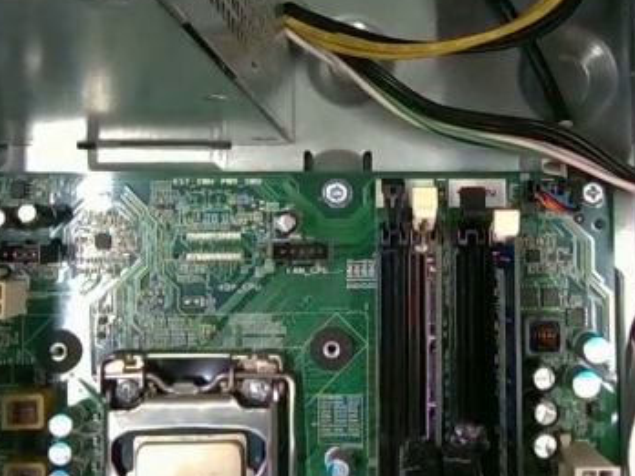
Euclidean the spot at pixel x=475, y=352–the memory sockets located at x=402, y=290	2.6 cm
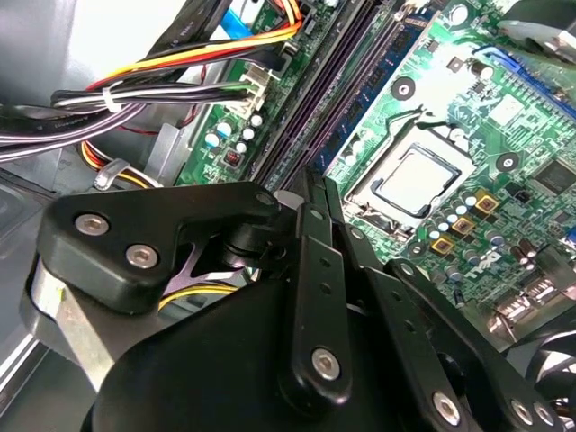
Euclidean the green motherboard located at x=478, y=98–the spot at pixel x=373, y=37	6.4 cm
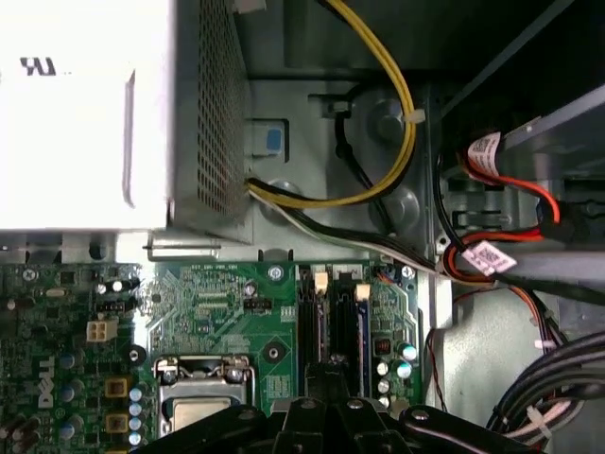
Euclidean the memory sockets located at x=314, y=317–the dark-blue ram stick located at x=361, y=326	2.7 cm
